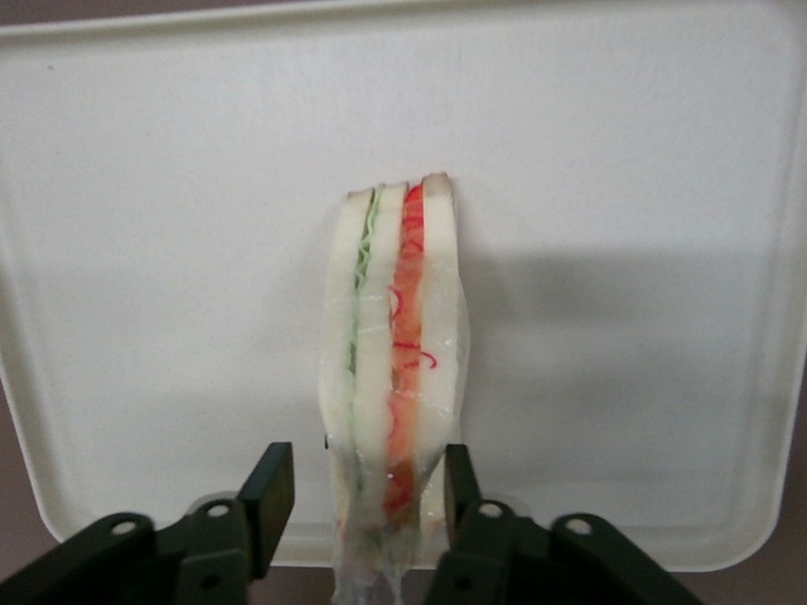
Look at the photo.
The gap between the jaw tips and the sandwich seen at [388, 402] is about 25 mm.
